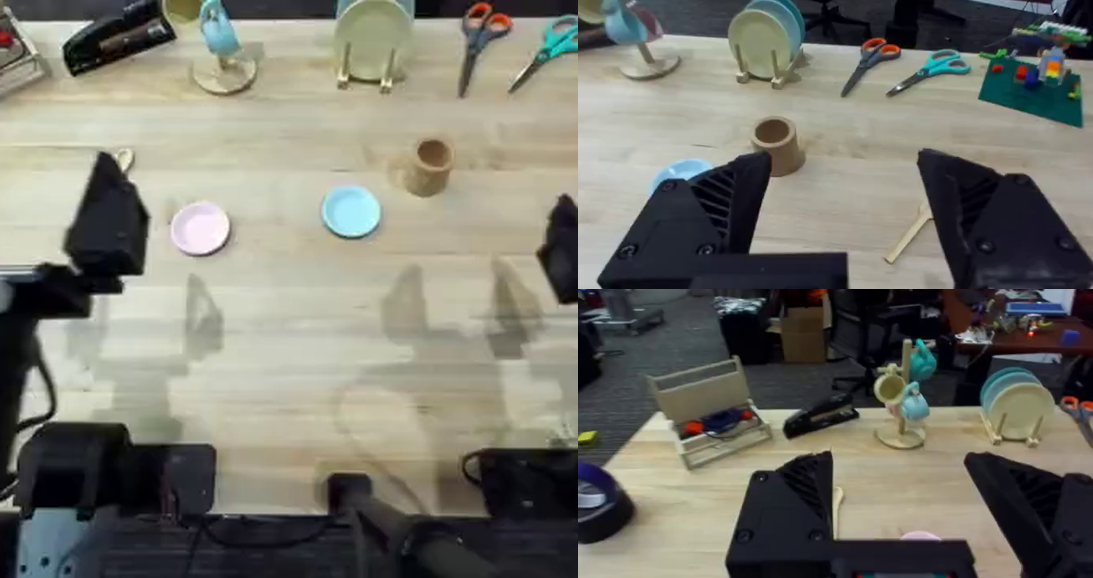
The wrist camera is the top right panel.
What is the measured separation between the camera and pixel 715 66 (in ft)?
2.019

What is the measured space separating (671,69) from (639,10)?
11.0 cm

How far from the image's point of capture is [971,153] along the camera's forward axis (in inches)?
18.27

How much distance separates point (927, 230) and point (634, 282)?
33.1cm

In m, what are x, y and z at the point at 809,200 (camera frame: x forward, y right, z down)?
(0.409, -0.032, 0.070)

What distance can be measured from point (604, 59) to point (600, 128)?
21.2cm

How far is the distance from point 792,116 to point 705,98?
157 millimetres

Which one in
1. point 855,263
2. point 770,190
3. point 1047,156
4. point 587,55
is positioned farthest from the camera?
point 587,55

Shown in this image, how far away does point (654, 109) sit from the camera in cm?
52.9

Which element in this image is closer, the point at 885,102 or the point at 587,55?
the point at 885,102

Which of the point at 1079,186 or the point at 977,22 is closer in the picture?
the point at 1079,186

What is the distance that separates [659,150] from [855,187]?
0.936 feet

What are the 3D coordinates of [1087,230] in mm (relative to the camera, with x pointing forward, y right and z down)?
(378, 298, 102)

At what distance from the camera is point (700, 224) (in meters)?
0.122

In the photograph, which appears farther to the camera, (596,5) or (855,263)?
(596,5)

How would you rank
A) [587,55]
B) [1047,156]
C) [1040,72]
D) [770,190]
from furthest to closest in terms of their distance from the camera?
[587,55] > [1040,72] > [1047,156] > [770,190]

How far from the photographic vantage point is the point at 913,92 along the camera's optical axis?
562 millimetres

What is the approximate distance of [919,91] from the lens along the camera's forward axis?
1.850 ft

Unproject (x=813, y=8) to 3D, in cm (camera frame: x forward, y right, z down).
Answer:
(276.0, -19.0, -118.1)

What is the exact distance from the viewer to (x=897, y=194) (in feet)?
1.362

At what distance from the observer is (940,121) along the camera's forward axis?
20.10 inches

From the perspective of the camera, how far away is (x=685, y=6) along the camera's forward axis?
106.90 inches

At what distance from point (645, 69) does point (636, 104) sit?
3.77 inches
